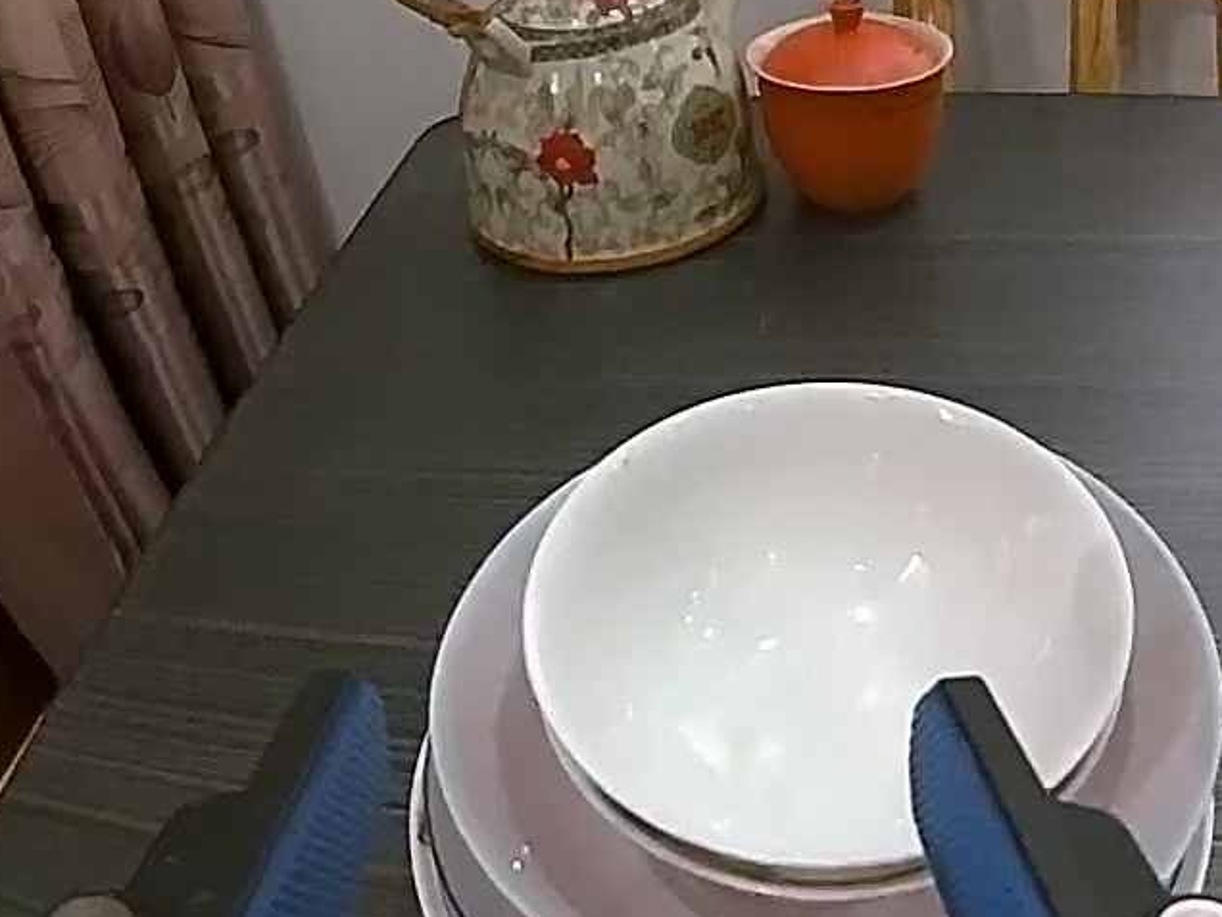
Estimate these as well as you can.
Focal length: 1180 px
If someone said the orange lidded cup is to the right of the flowered teapot in this photo, would they be wrong? Format: JSON
Answer:
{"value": "no"}
Which way, right or left in the camera's view, would the orange lidded cup move if kicked on the side turned away from the flowered teapot? Format: JSON
Answer:
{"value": "left"}
